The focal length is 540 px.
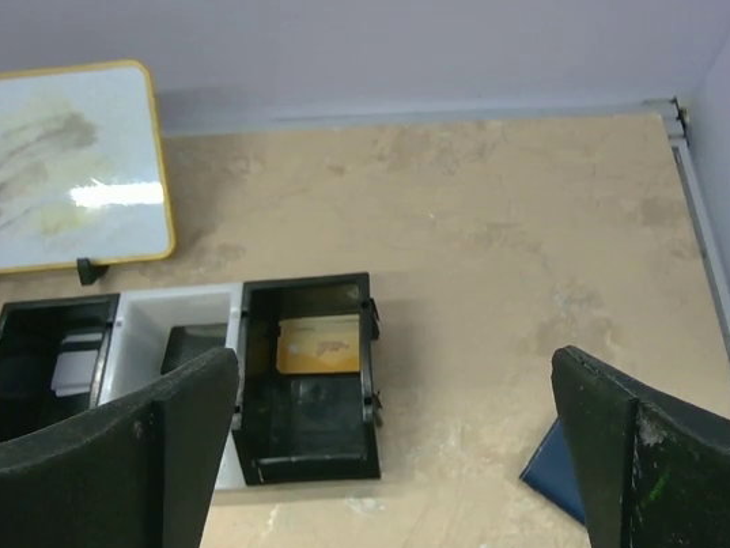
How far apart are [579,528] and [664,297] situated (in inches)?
9.77

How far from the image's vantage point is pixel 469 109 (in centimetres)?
68.3

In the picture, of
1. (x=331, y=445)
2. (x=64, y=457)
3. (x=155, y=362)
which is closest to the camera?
(x=64, y=457)

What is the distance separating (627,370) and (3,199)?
2.252ft

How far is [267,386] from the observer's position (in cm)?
51.1

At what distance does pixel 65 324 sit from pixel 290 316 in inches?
9.15

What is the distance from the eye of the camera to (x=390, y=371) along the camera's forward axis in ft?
1.741

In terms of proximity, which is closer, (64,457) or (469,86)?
(64,457)

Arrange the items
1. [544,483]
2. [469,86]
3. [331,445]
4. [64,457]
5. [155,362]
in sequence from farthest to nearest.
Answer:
[469,86] → [155,362] → [331,445] → [544,483] → [64,457]

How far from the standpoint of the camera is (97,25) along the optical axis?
631 millimetres

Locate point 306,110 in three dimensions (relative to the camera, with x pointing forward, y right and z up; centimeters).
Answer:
(71.3, -7.5, 21.2)

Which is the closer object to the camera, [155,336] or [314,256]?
[155,336]

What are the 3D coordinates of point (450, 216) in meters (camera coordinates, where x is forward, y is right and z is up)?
(0.610, 0.098, 0.065)

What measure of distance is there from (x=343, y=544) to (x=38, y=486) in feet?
1.456

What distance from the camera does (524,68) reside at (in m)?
0.639

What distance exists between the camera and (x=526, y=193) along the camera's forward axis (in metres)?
0.611

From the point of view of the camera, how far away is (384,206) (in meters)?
0.629

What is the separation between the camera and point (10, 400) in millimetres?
519

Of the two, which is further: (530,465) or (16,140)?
(16,140)

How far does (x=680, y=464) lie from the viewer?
7.9 centimetres

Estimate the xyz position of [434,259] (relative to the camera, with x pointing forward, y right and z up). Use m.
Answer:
(0.587, 0.077, 0.016)

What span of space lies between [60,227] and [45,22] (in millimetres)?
235

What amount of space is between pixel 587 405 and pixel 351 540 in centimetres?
40.3
